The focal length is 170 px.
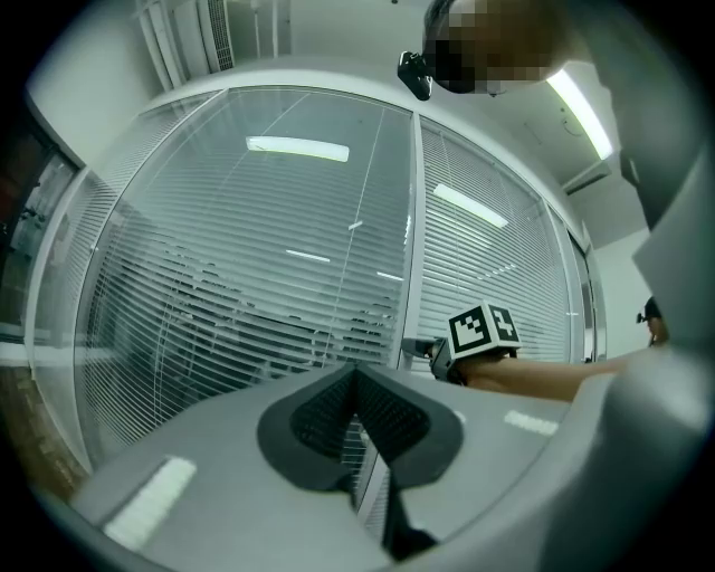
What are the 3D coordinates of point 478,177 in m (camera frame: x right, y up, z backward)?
(0.577, 0.516, -0.626)

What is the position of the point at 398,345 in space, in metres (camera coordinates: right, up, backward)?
(0.091, -0.139, -0.365)

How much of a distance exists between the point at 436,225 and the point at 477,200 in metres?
0.310

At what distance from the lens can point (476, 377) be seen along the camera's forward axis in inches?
6.90

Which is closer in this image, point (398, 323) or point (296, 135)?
point (398, 323)

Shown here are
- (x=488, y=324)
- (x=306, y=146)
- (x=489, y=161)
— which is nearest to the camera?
(x=488, y=324)

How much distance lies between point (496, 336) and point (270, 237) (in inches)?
18.13

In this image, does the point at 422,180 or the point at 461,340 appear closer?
the point at 461,340

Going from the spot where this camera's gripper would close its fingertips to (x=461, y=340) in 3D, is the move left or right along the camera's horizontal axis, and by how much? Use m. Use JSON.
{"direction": "right", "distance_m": 0.128}

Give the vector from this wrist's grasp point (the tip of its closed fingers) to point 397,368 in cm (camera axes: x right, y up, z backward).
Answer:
(7.8, -13.2, -23.7)

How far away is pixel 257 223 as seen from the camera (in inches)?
14.59

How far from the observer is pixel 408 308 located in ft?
1.239

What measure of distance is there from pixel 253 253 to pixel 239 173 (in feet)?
0.931

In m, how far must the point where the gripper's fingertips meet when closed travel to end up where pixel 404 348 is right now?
0.242

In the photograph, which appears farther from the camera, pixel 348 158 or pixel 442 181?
pixel 442 181

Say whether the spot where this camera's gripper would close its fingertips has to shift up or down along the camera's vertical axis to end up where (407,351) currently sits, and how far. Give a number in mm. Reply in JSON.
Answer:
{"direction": "down", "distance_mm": 79}

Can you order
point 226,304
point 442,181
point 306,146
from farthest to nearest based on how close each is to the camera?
1. point 442,181
2. point 306,146
3. point 226,304

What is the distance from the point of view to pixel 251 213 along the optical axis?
1.223 ft

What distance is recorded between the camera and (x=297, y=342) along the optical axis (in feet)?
1.100

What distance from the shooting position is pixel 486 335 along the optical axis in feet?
0.556

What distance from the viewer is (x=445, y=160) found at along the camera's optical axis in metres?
0.600

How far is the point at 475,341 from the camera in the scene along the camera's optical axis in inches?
7.04

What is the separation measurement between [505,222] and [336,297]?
787 millimetres

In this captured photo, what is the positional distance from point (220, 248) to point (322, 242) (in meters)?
0.253

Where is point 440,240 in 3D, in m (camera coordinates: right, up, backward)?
(0.248, 0.132, -0.470)

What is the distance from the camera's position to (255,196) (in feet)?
1.264

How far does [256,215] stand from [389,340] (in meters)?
0.450
